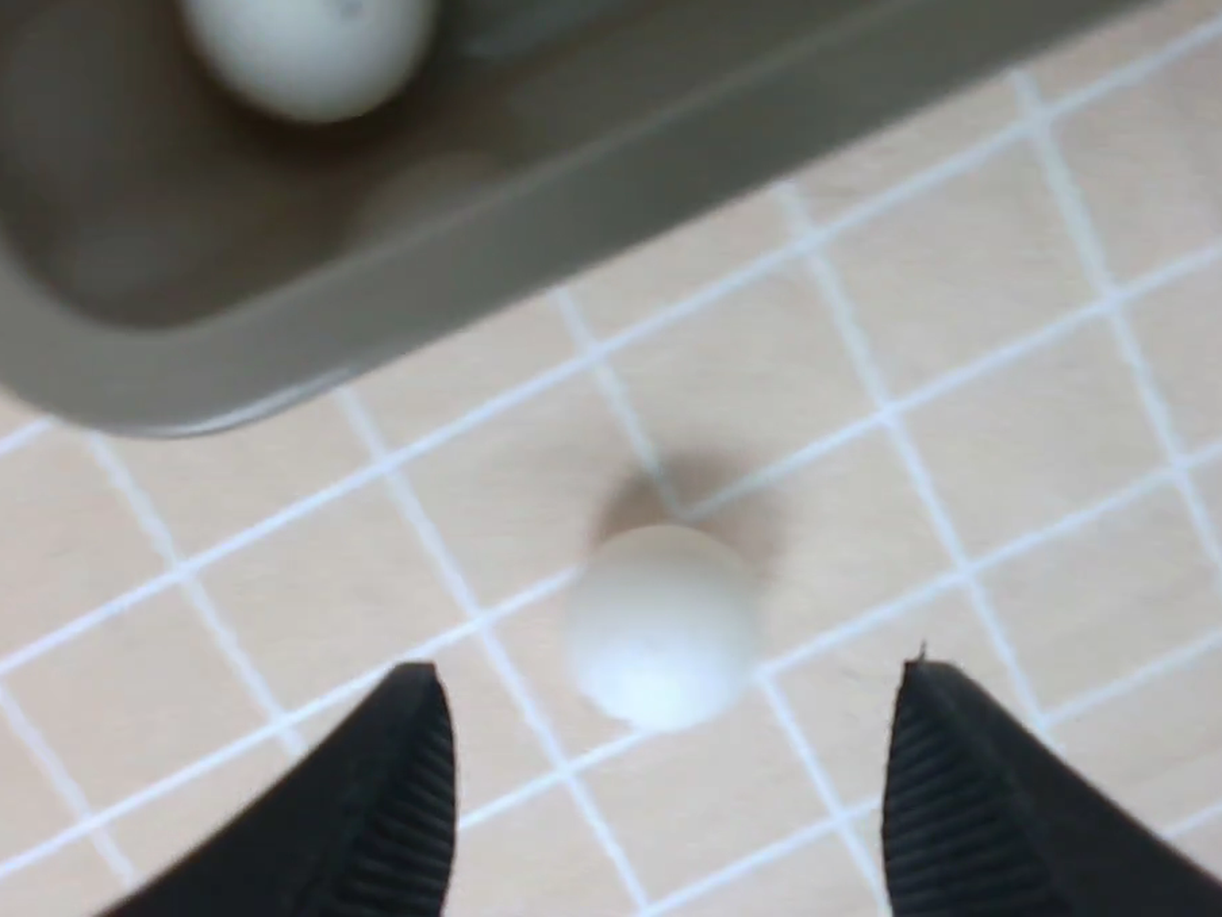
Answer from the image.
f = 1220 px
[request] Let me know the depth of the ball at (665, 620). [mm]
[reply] That's 219 millimeters.
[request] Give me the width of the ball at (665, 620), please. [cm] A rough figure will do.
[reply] Best guess: 4 centimeters.
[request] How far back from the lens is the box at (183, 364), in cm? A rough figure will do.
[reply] Estimated at 15 centimeters.
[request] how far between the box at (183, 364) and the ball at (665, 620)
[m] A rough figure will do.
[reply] roughly 0.10 meters
